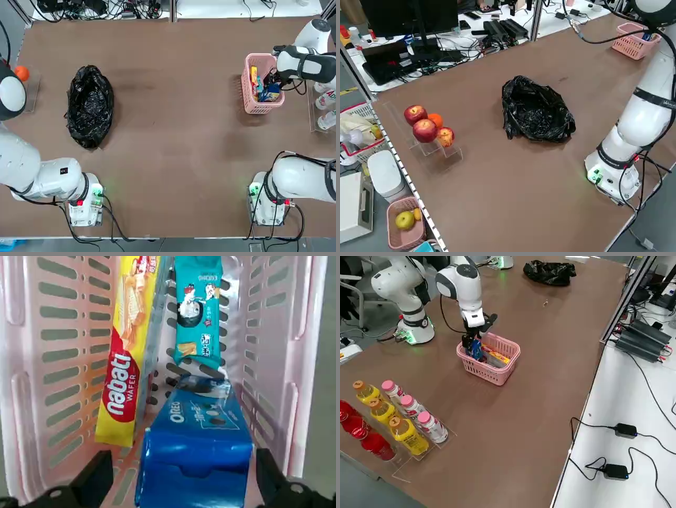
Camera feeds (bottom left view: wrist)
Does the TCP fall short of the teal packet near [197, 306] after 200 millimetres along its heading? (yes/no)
no
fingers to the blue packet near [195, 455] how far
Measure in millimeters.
~23 millimetres
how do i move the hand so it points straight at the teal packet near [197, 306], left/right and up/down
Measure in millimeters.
right by 6 millimetres, then up by 103 millimetres
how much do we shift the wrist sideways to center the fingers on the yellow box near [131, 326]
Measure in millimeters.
left by 49 millimetres
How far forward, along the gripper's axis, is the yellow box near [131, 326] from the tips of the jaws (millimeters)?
~56 millimetres
